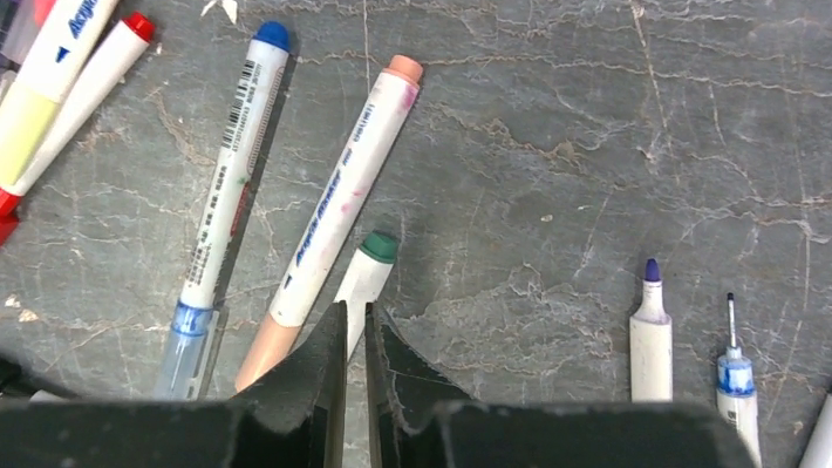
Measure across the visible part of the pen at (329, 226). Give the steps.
Real span ≈ 1.3 cm
Opposite edges: (311, 218), (346, 235)
Span in pixels = √((346 − 311)² + (235 − 218)²) = 39 px
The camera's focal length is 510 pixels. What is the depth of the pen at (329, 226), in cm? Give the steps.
Depth = focal length × real span / span in pixels = 510 × 1.3 / 39 = 17.0 cm
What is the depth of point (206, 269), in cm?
16.4
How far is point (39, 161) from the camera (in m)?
0.160
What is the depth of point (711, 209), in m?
0.166
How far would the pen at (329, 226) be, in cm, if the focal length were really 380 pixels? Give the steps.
Depth = focal length × real span / span in pixels = 380 × 1.3 / 39 = 12.7 cm
